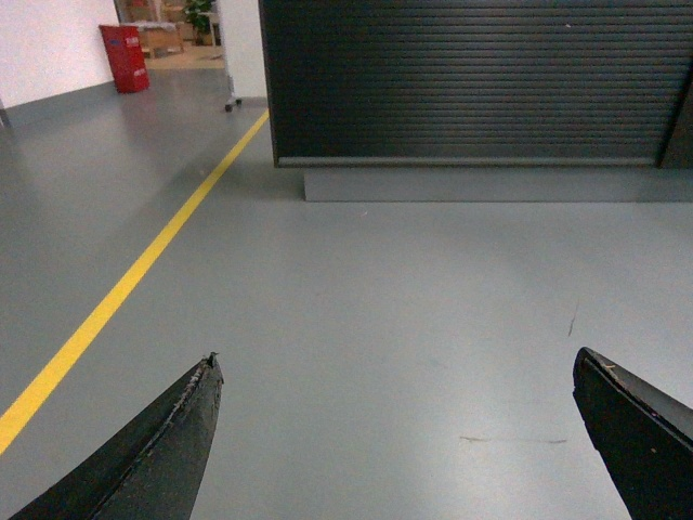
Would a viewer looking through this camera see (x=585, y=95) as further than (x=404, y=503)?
Yes

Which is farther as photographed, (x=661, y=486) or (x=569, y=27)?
(x=569, y=27)

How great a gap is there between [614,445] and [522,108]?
153.0 cm

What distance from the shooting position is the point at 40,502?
0.210 ft

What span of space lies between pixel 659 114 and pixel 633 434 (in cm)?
173.0

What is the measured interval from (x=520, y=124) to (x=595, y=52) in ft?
0.942

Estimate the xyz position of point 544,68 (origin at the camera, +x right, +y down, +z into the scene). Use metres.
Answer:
(0.588, -0.628, 1.360)

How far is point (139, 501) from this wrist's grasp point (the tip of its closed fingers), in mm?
55

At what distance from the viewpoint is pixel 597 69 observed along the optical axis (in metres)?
1.360

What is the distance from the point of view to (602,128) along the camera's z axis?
1.450 m

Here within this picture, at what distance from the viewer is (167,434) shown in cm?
7.7

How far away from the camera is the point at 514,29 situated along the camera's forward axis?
4.301 feet

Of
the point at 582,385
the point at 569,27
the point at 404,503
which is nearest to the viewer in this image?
the point at 582,385

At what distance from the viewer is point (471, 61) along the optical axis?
135.5cm

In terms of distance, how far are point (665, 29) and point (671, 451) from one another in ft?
5.514

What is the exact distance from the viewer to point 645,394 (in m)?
0.080

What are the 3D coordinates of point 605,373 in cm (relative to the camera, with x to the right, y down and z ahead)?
(5.0, 2.1, 8.8)

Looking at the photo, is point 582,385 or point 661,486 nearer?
point 661,486

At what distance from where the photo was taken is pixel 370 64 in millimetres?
1362

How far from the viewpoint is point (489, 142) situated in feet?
4.849

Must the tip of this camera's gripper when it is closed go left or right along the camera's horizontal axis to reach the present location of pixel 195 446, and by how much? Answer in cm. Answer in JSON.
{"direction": "left", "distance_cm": 4.1}

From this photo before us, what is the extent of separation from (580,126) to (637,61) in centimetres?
23.2

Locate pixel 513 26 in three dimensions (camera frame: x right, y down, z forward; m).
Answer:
(0.474, -0.730, 1.306)

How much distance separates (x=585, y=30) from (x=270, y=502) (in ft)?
4.906

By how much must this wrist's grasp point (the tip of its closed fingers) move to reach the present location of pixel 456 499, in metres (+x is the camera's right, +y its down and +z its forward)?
(0.146, 0.334, 0.569)

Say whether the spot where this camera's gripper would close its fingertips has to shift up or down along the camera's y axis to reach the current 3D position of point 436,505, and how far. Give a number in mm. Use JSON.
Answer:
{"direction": "down", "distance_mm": 339}

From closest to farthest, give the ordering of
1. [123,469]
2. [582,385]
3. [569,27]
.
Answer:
[123,469]
[582,385]
[569,27]
